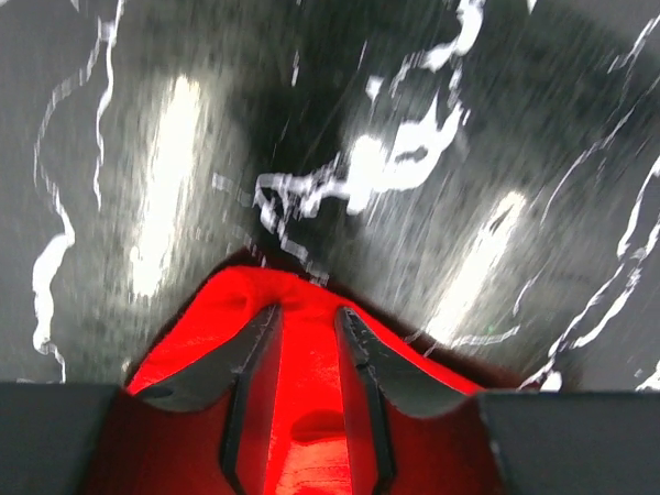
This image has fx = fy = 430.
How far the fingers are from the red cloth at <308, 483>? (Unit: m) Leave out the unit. 0.079
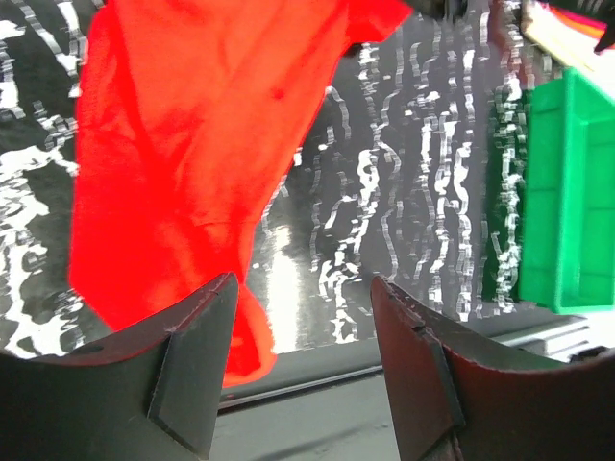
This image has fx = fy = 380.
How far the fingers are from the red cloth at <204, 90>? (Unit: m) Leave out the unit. 0.201
